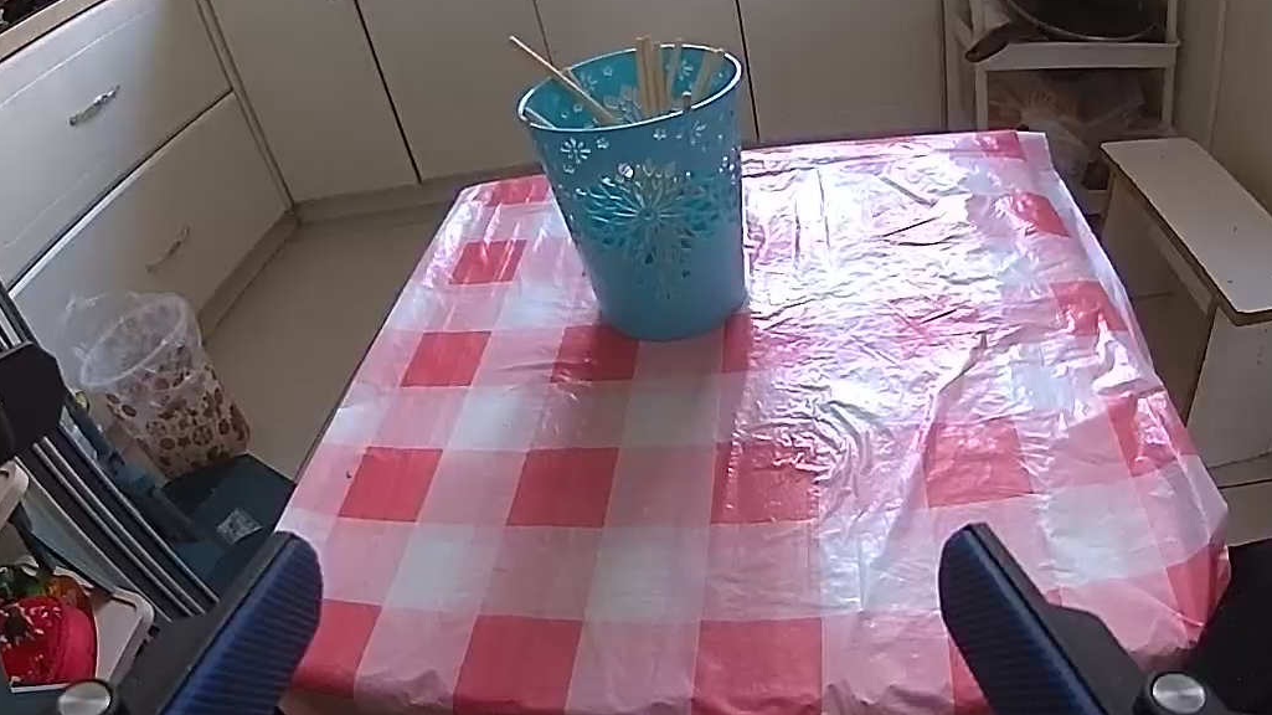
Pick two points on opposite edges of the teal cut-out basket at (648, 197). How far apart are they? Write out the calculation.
Actual size: about 10.5 cm
Opposite edges: (564, 220), (739, 178)
Apparent size = sqrt((739 - 564)^2 + (220 - 178)^2) = 180 px
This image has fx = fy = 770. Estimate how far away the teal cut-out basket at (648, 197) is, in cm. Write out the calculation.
Depth = focal length * actual size / apparent size = 770 * 10.5 / 180 = 44.9 cm
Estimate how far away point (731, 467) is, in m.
0.398
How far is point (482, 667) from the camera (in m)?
0.328
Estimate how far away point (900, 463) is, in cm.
37.2
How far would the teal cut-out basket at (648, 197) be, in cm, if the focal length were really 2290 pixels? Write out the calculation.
Depth = focal length * actual size / apparent size = 2290 * 10.5 / 180 = 133.6 cm
